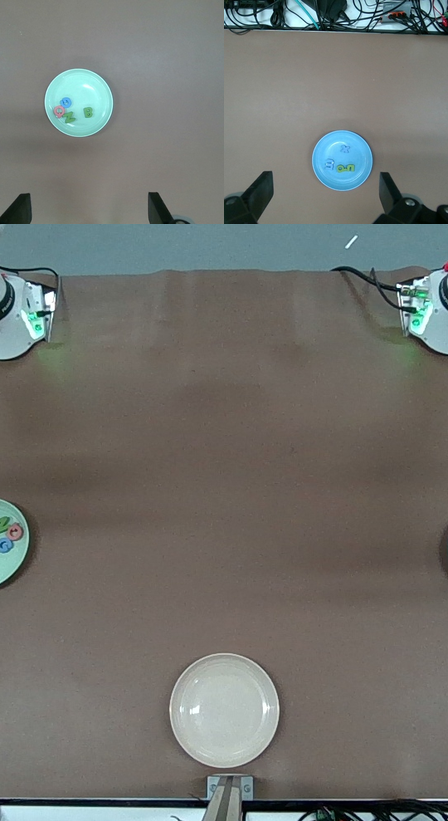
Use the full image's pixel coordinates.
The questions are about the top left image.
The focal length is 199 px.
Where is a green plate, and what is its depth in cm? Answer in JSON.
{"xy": [91, 85], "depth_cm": 58.9}
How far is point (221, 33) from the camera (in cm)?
56.5
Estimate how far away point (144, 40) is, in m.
0.568
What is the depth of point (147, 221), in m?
0.682
